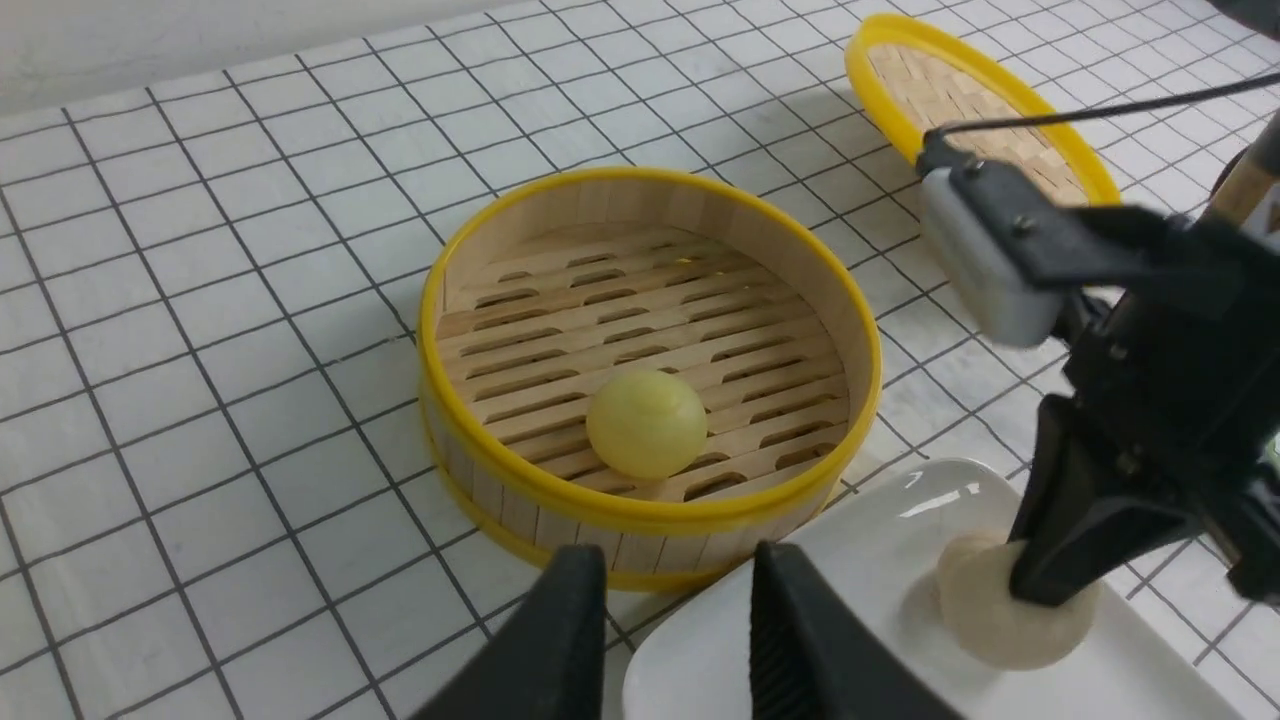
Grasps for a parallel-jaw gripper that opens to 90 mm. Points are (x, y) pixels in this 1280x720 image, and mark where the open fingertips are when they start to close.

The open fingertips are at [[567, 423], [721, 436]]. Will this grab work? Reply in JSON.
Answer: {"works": true}

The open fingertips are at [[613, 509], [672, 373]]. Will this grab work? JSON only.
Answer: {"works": true}

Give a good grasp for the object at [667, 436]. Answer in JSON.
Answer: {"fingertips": [[565, 417], [723, 458]]}

